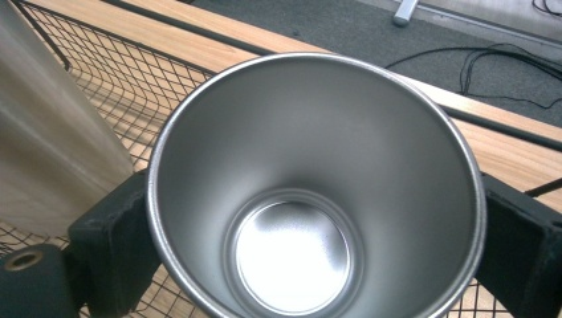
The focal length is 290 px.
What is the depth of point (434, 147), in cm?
8.1
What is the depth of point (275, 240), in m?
0.118
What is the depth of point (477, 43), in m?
1.280
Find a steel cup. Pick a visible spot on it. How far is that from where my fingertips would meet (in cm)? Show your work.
Where the fingertips would meet: pixel (303, 175), depth: about 11.2 cm
Steel cup: pixel (317, 184), depth: about 11.9 cm
Forward = object depth - fingertip depth = 11.9 - 11.2 = 0.7 cm
Right of the fingertips: about 0.6 cm
Down from the fingertips: about 0.4 cm
Total distance = sqrt(forward^2 + right^2 + down^2) = sqrt(0.7^2 + 0.6^2 + 0.4^2) = 1.0 cm
